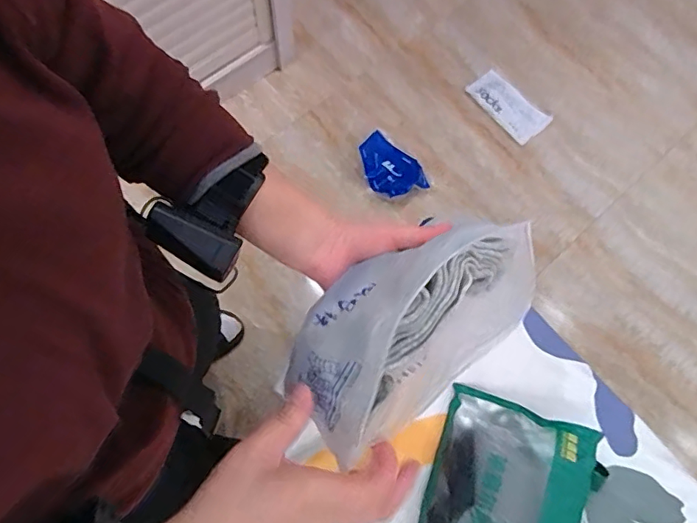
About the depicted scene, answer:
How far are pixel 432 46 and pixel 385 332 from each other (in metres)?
1.564

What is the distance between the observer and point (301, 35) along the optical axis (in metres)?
1.673

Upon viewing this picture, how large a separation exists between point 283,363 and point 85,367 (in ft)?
3.522

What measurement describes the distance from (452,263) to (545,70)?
155.7 cm

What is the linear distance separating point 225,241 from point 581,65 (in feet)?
5.607

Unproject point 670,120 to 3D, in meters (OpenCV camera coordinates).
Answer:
(1.019, -0.446, 1.626)

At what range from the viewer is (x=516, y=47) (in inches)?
67.29

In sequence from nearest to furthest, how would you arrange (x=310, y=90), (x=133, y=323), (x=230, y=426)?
1. (x=133, y=323)
2. (x=230, y=426)
3. (x=310, y=90)

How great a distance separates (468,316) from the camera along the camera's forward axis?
38.3cm

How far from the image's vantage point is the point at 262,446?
0.969 feet

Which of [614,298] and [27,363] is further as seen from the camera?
[614,298]

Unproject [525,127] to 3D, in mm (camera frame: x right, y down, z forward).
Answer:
(537, -408, 1561)

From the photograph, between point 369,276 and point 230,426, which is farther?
point 230,426

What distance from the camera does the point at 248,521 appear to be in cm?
27.7

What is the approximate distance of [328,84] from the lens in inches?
64.89

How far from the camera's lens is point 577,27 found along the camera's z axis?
5.744 feet

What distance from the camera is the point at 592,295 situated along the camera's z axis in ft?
4.615

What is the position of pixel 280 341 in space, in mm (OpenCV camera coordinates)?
(-176, 207, 1329)

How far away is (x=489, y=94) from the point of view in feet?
5.344

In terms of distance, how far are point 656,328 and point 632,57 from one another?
95.6 centimetres

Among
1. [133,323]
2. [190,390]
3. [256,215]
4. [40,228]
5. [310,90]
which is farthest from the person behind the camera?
[310,90]

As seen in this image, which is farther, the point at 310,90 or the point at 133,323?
the point at 310,90

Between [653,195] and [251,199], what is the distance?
1.493 meters
